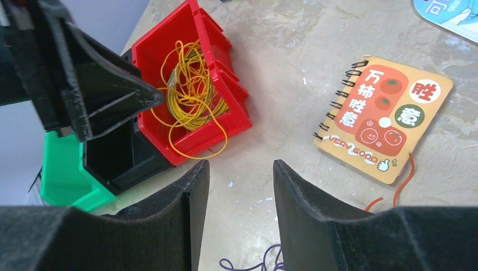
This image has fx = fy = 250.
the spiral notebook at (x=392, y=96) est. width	81 millimetres
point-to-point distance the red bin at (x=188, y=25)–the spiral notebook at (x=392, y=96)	265 millimetres
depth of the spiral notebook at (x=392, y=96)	223 millimetres
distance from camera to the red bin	332 millimetres
